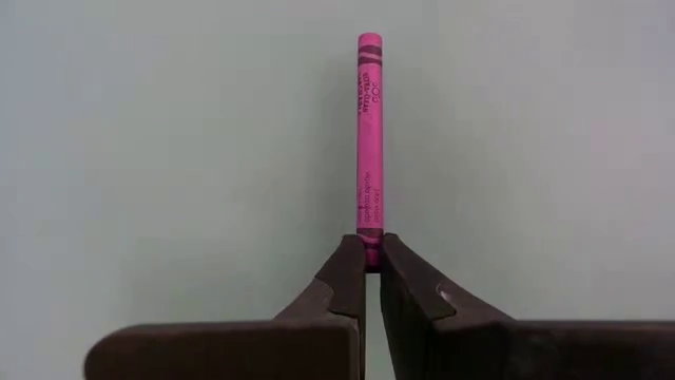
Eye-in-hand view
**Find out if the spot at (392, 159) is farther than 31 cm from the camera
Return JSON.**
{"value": false}

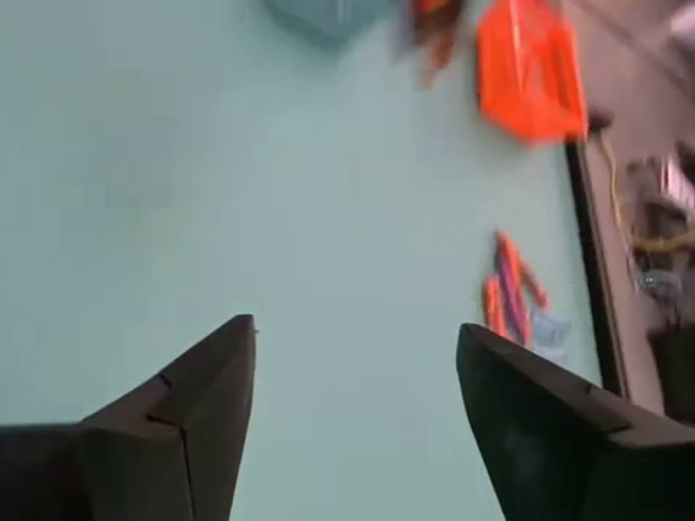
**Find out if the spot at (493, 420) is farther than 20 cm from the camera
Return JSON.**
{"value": false}

